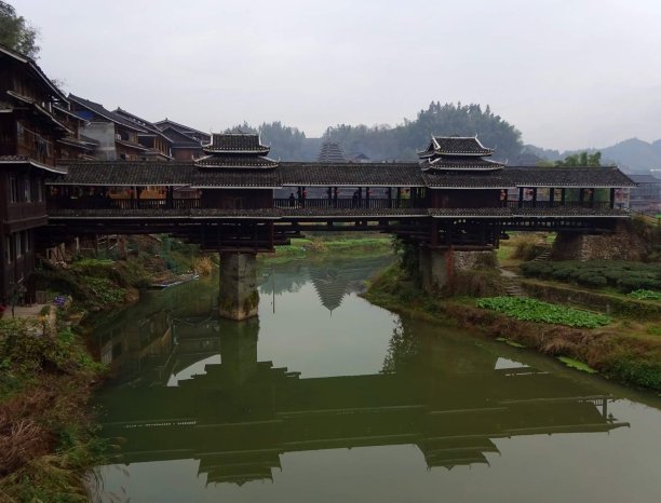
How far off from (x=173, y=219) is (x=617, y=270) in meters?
20.9

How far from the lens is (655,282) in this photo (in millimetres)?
22875

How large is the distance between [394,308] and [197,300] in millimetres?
11737

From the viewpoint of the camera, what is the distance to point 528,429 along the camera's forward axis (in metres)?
15.7

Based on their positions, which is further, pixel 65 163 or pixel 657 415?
pixel 65 163

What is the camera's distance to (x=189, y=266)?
131ft

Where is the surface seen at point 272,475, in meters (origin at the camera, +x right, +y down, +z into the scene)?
(-1.44, 5.58, 13.12)

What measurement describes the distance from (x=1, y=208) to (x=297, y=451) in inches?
506

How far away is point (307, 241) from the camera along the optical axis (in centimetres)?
6184

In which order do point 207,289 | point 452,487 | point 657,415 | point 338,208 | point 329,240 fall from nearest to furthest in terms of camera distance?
point 452,487
point 657,415
point 338,208
point 207,289
point 329,240

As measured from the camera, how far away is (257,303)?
87.7 feet

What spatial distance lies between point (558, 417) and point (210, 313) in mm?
18035

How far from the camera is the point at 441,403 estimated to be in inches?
690

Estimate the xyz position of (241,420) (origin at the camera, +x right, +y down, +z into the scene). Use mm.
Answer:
(-2738, 5195, 16203)

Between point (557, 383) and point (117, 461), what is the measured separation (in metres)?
14.4

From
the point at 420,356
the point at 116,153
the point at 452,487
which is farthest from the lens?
the point at 116,153

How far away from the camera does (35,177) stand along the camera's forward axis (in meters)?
21.7

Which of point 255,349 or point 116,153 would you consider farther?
point 116,153

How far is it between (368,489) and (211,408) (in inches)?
263

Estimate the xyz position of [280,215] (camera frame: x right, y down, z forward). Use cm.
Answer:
(-234, -168, 2453)

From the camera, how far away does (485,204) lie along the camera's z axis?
27141 millimetres

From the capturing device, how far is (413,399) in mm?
17828
